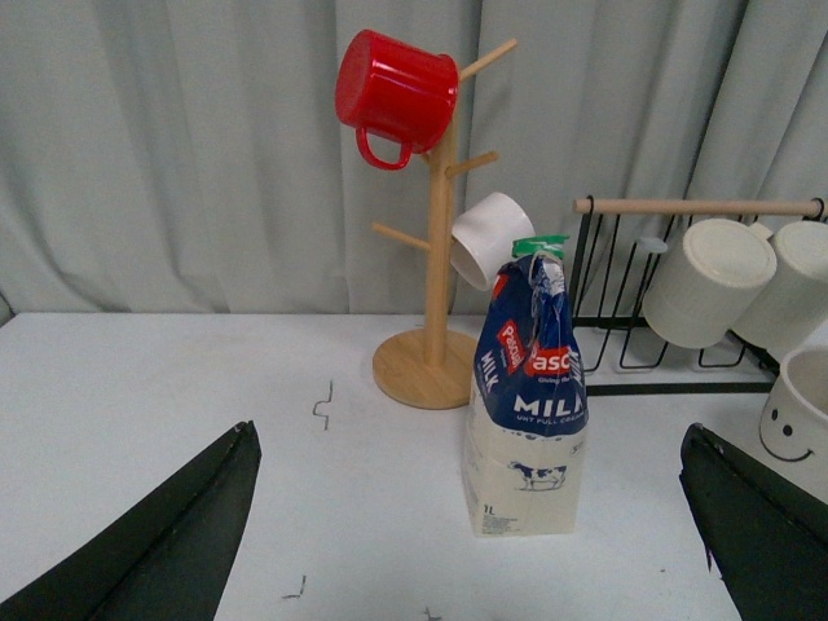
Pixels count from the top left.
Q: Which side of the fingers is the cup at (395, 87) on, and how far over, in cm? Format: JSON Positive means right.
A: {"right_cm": -2}
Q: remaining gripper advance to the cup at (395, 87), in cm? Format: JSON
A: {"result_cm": 31}
